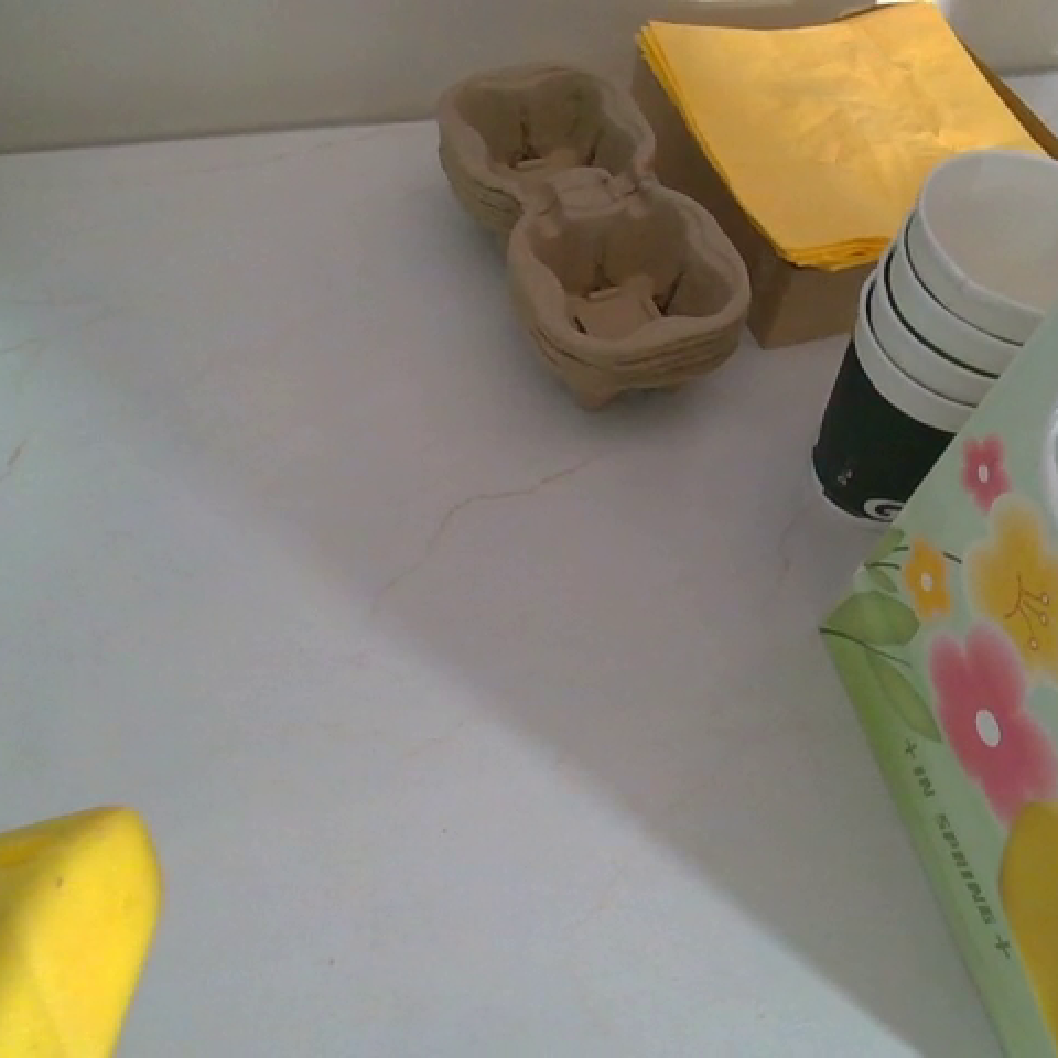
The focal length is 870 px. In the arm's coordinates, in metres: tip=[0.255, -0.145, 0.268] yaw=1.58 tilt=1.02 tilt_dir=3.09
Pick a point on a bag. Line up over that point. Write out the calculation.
Bag: pixel (1039, 640)
Where the gripper would land: (504, 1010)
Gap right in the picture ≈ 0.146 m
Gap up in the picture ≈ 0.085 m
Picture right, in the arm's axes = (cos(yaw), sin(yaw)) = (cos(1.58), sin(1.58)) = (-0.009, 1.000)
Picture up, in the arm's axes = (-sin(yaw), cos(yaw)) = (-1.000, -0.009)
Move = gap right · picture right + gap up · picture up = 0.146 · (-0.009, 1.000) + 0.085 · (-1.000, -0.009) = (-0.086, 0.145) m
Target = tip + move = (0.255, -0.145) + (-0.086, 0.145) = (0.169, 0.000) m
Distance to move = √((-0.086)² + 0.145²) = 0.169 m
Lined up before the move (within 0.02 m)? 0.169 ≥ 0.02, so no
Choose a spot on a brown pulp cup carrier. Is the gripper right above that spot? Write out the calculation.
Brown pulp cup carrier: pixel (629, 281)
Where the gripper would land: (504, 1010)
Gap right in the picture ≈ 0.051 m
Gap up in the picture ≈ 0.331 m
Picture right, in the arm's axes = (cos(yaw), sin(yaw)) = (cos(1.58), sin(1.58)) = (-0.009, 1.000)
Picture up, in the arm's axes = (-sin(yaw), cos(yaw)) = (-1.000, -0.009)
Move = gap right · picture right + gap up · picture up = 0.051 · (-0.009, 1.000) + 0.331 · (-1.000, -0.009) = (-0.331, 0.048) m
Target = tip + move = (0.255, -0.145) + (-0.331, 0.048) = (-0.076, -0.097) m
Distance to move = √((-0.331)² + 0.048²) = 0.334 m
Lined up (within 0.02 m)? 0.334 ≥ 0.02, so no
